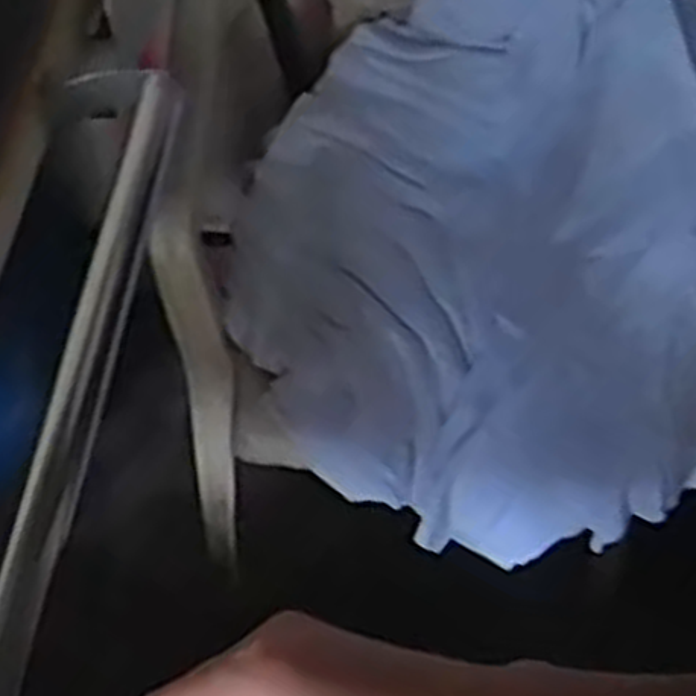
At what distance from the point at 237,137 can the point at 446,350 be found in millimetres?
491

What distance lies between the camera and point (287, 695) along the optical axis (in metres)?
0.354

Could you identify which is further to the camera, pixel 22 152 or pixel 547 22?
pixel 547 22

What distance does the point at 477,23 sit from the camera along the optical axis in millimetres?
1270

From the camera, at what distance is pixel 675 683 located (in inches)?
15.58

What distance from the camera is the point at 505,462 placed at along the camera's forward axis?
3.760 ft

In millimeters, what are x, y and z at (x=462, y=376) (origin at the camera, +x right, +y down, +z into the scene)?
(109, 27, 1135)

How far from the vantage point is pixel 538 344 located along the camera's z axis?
1.133 meters

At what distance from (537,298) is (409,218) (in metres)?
0.196

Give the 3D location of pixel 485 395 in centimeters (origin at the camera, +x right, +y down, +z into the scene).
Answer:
(13.0, 4.5, 113.1)

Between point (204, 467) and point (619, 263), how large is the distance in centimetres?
53.9

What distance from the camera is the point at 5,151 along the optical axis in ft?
2.821

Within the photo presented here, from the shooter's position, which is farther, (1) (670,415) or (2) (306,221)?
(2) (306,221)

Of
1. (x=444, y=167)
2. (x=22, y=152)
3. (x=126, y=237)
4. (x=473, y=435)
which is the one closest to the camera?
(x=126, y=237)

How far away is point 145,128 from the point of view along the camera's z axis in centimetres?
85.3

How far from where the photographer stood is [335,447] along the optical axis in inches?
46.20

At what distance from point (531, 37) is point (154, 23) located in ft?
1.362

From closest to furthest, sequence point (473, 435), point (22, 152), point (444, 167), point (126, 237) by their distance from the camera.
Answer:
point (126, 237)
point (22, 152)
point (473, 435)
point (444, 167)

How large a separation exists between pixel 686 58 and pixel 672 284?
230 millimetres

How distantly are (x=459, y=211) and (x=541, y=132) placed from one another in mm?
122

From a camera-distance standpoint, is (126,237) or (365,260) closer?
(126,237)

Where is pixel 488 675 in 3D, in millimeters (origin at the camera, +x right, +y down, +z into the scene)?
(44, 102, 374)

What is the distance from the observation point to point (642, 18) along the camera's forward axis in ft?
3.850
